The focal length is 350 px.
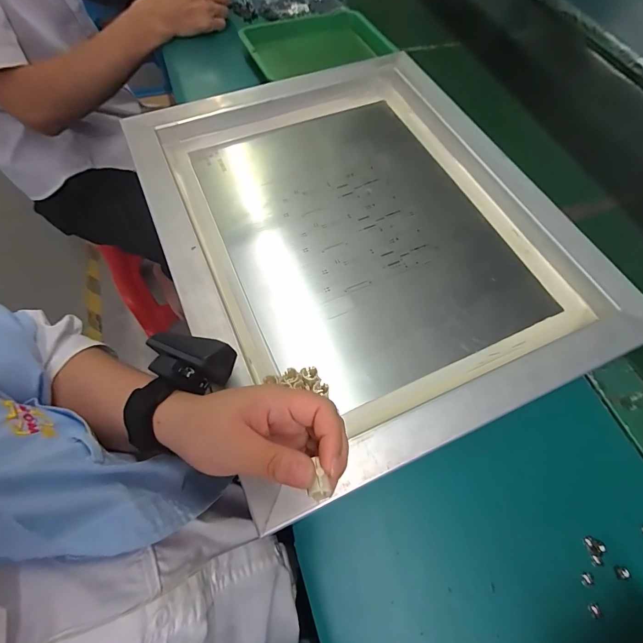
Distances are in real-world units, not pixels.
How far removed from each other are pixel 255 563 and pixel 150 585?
121 millimetres

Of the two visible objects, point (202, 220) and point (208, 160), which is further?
point (208, 160)

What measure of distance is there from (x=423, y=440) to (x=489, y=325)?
5.91 inches

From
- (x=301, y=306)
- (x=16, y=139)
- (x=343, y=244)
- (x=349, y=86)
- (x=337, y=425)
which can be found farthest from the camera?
(x=16, y=139)

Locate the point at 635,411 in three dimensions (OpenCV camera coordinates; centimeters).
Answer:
(29.1, 8.3, 31.1)

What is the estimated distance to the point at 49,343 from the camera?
309 mm

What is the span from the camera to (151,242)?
0.790 metres

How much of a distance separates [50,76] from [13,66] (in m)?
0.041

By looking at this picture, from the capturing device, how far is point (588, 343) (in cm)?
31.3

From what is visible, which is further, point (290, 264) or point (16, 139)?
point (16, 139)

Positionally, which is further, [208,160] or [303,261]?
[208,160]

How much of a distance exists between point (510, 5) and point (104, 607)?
43.58 inches

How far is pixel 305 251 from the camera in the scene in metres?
0.402

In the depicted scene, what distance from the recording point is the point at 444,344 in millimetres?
344

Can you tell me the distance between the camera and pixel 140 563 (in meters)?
0.197

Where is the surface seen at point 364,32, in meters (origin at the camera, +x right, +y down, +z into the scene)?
(0.075, -0.486, 0.629)

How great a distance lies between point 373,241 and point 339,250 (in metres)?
0.041

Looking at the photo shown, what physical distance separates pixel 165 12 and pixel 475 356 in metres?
0.681

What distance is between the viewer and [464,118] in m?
0.475

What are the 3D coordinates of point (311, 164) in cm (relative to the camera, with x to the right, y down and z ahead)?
(-1.1, -19.7, 46.1)

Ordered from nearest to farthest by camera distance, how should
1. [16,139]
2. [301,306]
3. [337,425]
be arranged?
[337,425], [301,306], [16,139]

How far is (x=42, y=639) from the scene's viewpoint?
159 mm

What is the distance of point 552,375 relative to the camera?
11.73 inches
